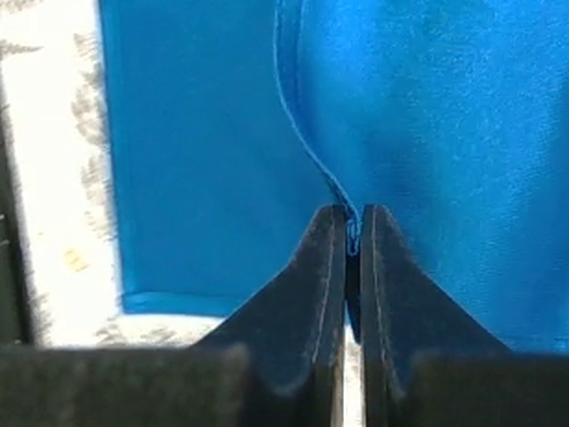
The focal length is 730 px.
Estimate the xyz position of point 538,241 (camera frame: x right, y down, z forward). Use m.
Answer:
(0.072, 0.008, 0.200)

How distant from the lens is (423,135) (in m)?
0.202

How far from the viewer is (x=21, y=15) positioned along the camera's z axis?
293mm

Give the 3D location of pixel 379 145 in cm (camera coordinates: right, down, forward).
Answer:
(2.7, -1.9, 20.4)

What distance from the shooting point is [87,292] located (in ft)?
1.020

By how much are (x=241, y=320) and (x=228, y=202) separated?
189 millimetres

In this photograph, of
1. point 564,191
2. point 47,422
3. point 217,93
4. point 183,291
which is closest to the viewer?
point 47,422

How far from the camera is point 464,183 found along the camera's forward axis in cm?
20.2

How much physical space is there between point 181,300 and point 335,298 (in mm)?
204

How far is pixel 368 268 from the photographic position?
0.109 m

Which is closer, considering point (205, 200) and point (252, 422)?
point (252, 422)

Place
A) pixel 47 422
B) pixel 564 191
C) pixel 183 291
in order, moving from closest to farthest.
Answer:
pixel 47 422, pixel 564 191, pixel 183 291

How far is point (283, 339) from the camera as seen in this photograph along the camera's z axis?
0.274 ft

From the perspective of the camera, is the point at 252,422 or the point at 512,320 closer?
the point at 252,422

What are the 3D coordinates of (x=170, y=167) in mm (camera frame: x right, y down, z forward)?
(-43, -18, 284)

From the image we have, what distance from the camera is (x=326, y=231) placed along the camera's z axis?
0.412 feet

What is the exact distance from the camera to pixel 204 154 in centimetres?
27.7

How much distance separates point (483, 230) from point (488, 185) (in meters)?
0.013

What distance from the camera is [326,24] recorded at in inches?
8.18

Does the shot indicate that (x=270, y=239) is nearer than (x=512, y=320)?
No

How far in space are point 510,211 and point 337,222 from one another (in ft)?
0.289

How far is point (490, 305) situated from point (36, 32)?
204 millimetres
